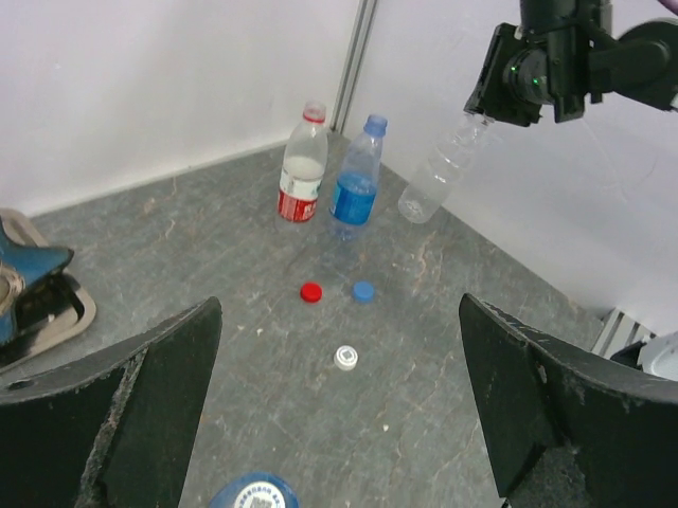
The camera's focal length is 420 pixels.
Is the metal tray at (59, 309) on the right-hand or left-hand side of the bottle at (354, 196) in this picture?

left

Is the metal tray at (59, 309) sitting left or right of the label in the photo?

left

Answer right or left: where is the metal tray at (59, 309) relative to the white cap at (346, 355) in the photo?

left

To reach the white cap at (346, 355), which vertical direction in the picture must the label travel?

down

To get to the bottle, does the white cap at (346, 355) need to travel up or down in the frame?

up

